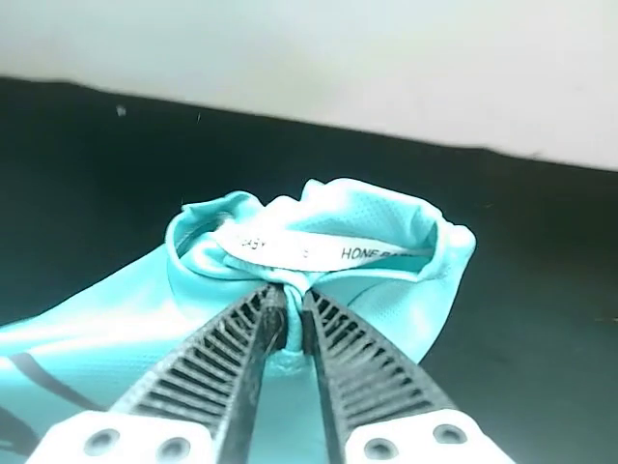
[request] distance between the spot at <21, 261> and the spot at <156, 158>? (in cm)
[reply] 14.3 cm.
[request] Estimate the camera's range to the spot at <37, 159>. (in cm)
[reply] 41.6 cm.
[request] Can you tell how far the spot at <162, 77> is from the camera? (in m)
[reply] 0.417 m.
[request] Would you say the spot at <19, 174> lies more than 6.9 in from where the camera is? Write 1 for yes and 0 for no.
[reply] 1
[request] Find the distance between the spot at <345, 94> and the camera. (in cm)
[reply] 39.8 cm.
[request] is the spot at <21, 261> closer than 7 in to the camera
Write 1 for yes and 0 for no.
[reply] 0
